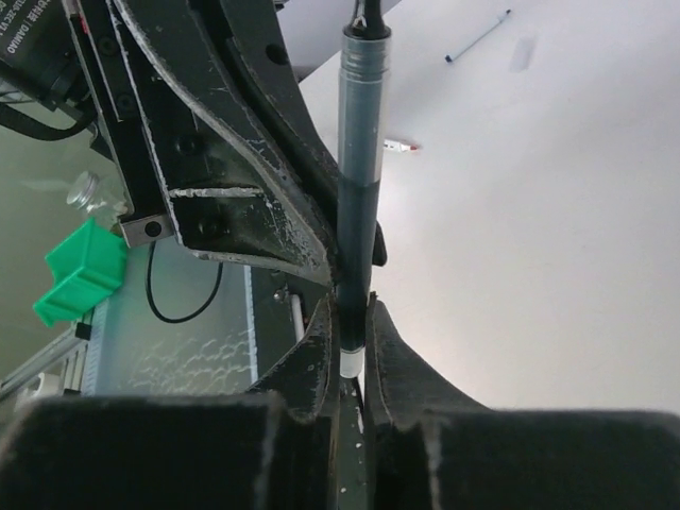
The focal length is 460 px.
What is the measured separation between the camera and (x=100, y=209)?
864 millimetres

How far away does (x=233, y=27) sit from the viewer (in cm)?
14.9

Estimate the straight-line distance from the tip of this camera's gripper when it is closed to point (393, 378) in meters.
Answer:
0.066

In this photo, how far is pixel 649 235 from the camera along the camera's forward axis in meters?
0.328

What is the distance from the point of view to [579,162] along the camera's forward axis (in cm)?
38.7

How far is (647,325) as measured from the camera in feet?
1.000

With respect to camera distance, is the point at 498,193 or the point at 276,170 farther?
the point at 498,193

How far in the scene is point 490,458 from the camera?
1.25 inches

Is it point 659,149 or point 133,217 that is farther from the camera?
point 659,149

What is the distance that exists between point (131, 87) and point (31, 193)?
7.776 feet

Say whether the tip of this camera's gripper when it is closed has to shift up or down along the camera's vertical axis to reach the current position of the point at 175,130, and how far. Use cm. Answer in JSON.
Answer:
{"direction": "up", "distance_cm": 6.0}

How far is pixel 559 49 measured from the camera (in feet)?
1.484

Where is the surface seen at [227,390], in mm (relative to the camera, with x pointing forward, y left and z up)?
(535, 129, -157)

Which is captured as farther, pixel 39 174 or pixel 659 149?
pixel 39 174

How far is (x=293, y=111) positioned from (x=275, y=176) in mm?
29

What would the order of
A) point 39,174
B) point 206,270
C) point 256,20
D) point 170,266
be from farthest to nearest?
point 39,174 → point 170,266 → point 206,270 → point 256,20

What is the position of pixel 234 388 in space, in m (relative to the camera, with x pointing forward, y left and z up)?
(0.530, 0.121, -0.153)

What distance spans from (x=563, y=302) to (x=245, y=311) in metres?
0.371

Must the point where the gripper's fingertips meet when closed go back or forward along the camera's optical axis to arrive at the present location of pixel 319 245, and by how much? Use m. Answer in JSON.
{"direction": "back", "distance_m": 0.029}

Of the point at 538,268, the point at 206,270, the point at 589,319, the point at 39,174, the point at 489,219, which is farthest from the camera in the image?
the point at 39,174

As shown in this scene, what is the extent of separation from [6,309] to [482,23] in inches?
99.77

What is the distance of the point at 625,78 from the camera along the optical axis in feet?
1.293

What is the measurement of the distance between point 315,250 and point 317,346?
0.031 m

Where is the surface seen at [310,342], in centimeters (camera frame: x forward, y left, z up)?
(10.4, 0.6, -2.0)

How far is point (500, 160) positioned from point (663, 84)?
0.473 feet

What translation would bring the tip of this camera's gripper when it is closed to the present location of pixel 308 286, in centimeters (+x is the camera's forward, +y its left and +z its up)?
(38.2, 4.0, -1.9)

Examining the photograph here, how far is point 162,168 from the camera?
0.520ft
